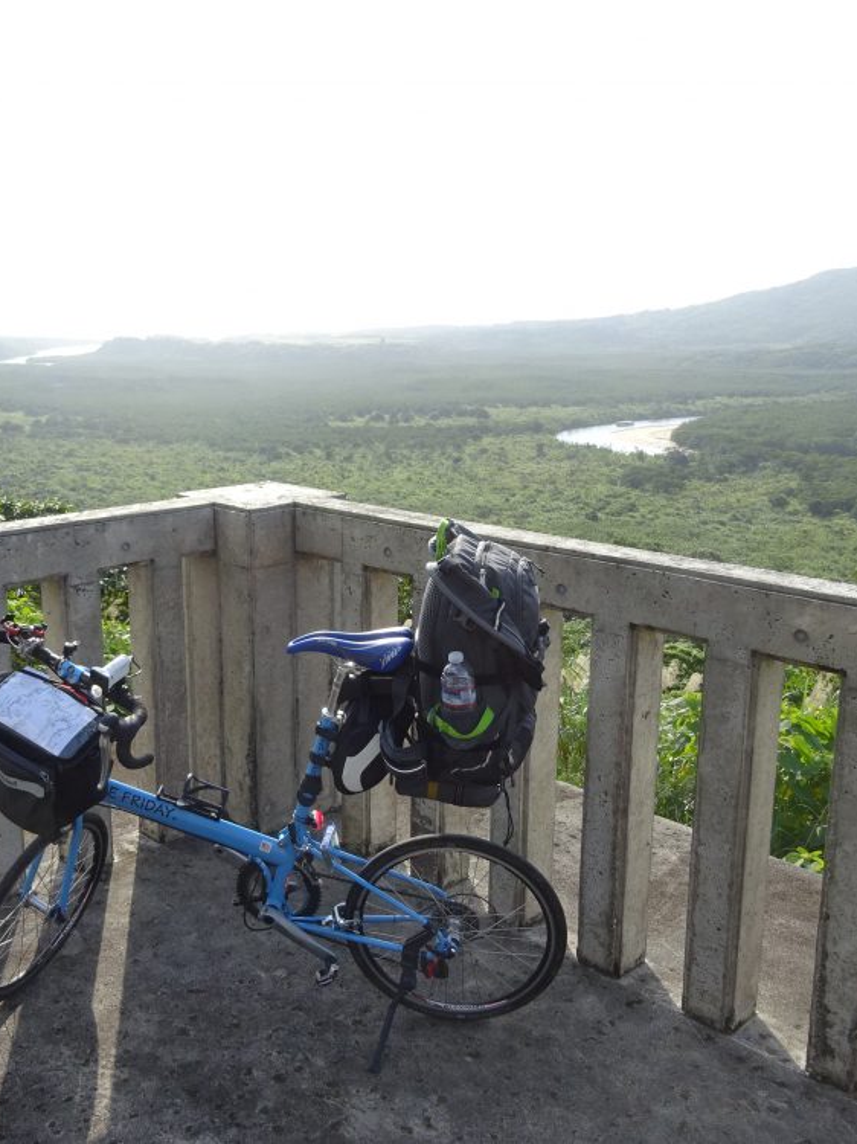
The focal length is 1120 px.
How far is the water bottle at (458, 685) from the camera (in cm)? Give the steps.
Edge pixels: (456, 651), (459, 712)
Physical size ≈ 17.0 cm
Size in the image = √((459 − 456)² + (712 − 651)²) = 61 px
Distance from the camera = focal length × physical size / size in the image = 1120 × 17.0 / 61 = 312.1 cm
